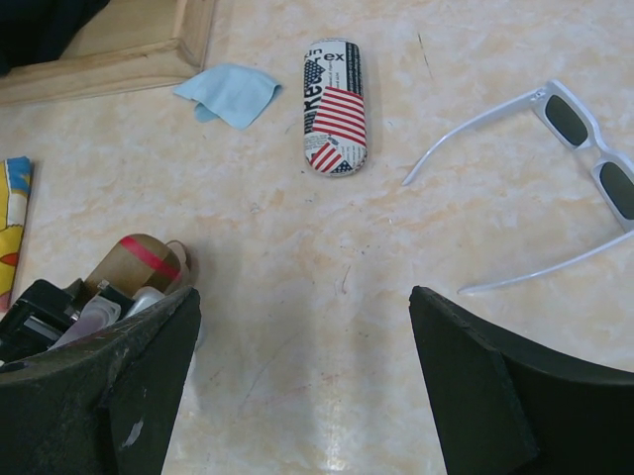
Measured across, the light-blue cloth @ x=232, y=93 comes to 86 millimeters.
